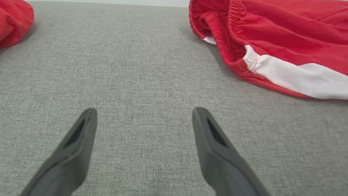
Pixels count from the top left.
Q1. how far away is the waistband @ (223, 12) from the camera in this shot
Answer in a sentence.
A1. Measured from the camera, the waistband @ (223, 12) is 28.6 centimeters away.

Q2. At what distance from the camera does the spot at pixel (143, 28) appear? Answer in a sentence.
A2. The spot at pixel (143, 28) sits 32.3 centimeters from the camera.

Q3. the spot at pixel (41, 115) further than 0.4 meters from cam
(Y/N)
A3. N

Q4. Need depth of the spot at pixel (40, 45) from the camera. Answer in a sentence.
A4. The z-distance from the camera to the spot at pixel (40, 45) is 26.3 centimeters.

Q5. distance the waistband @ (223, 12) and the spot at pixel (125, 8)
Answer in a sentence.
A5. A straight line from the waistband @ (223, 12) to the spot at pixel (125, 8) would be 17.4 centimeters long.

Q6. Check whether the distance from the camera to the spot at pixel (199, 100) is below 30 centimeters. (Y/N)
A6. Y

